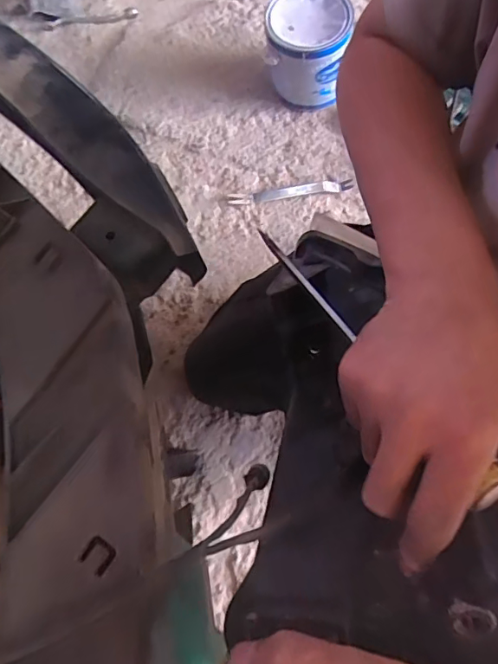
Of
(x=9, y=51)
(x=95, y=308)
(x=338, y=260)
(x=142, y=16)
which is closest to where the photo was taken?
(x=95, y=308)

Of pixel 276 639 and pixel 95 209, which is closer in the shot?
pixel 276 639

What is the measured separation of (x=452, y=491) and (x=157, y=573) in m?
0.16

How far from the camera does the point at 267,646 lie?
237 millimetres

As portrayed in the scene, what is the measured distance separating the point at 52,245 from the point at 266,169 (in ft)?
2.21

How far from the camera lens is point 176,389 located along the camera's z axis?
87.0 centimetres

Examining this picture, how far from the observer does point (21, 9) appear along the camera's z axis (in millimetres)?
1047

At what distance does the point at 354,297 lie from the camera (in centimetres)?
36.7

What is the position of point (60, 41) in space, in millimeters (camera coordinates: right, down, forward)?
(-390, -604, 1034)

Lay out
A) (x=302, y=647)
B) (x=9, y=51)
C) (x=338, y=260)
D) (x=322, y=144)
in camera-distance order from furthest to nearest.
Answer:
1. (x=322, y=144)
2. (x=9, y=51)
3. (x=338, y=260)
4. (x=302, y=647)

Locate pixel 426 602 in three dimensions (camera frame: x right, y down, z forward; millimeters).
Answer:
(87, 130, 254)

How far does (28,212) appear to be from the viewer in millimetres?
342

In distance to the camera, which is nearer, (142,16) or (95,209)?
(95,209)

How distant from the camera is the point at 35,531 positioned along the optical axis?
0.29 metres

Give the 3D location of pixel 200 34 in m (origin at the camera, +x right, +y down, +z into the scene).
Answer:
(-0.103, -0.632, 1.027)

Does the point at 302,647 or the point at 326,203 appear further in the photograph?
the point at 326,203

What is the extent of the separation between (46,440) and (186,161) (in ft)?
2.49

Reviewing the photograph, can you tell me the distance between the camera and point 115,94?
0.99 meters

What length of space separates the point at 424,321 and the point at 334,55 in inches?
29.81

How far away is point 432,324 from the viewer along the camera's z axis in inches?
9.35

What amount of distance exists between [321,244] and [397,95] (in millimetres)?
123

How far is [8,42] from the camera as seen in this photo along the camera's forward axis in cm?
48.4

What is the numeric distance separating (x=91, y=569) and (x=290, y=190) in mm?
757
